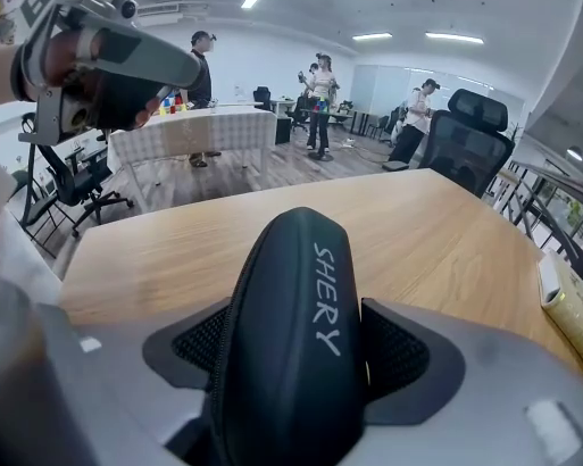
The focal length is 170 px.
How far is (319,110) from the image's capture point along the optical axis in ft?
7.202

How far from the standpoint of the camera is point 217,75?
3.107 m

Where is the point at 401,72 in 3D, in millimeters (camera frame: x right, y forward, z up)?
(2975, 2905, 4304)

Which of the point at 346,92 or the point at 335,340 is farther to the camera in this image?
the point at 346,92

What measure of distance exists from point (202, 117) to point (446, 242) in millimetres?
1383

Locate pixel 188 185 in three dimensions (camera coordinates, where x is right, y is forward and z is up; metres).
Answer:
(-1.223, 1.798, 0.533)

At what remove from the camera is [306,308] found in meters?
0.080

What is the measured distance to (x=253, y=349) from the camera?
0.072m

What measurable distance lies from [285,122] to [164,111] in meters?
2.436

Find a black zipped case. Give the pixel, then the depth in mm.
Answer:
[291, 314], 78 mm

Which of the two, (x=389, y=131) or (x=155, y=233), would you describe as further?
(x=389, y=131)

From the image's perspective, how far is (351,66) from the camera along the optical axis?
3.661 metres

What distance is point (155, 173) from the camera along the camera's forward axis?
6.524 ft

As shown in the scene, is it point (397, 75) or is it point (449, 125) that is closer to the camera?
point (449, 125)

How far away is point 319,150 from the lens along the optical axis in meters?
2.667

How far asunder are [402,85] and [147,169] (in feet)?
20.138

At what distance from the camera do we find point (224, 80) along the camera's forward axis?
3.250 metres

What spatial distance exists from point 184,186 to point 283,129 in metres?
2.347
